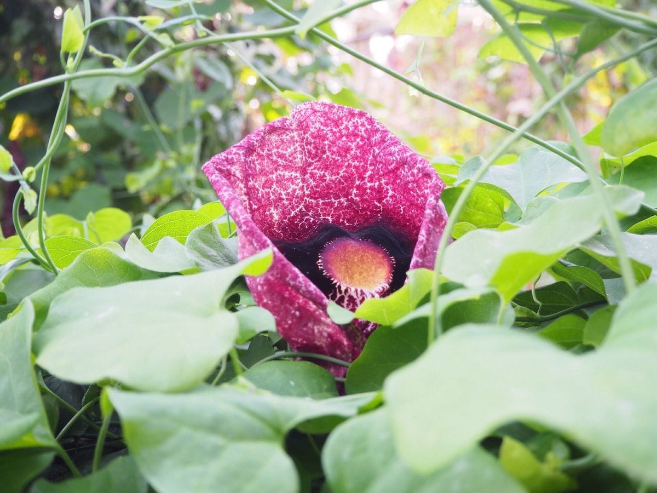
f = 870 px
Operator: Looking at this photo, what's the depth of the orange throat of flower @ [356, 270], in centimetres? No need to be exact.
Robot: 46 centimetres.
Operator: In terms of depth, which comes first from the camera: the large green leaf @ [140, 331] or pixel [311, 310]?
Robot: The large green leaf @ [140, 331].
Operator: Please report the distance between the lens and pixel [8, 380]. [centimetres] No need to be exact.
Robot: 35 centimetres.
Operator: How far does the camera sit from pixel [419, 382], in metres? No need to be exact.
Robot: 0.29 metres.
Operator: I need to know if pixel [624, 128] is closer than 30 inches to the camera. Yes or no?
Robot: Yes.
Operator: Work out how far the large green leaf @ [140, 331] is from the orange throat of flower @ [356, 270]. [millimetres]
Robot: 157 millimetres.
